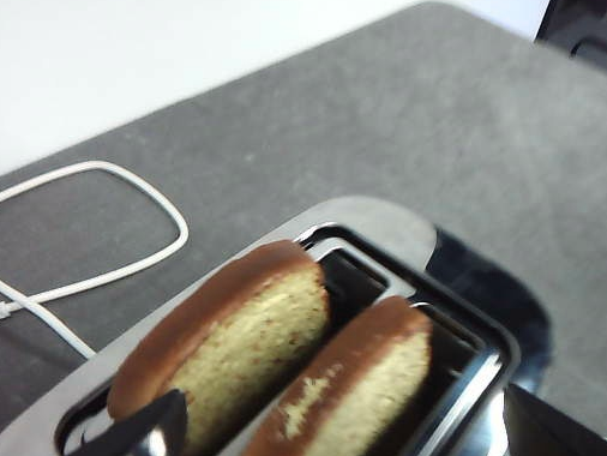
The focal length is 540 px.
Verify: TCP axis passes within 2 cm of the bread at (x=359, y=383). nope
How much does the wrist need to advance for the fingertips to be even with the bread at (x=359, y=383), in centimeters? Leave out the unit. 5.8
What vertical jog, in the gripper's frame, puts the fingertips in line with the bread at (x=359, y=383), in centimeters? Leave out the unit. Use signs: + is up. -3.2
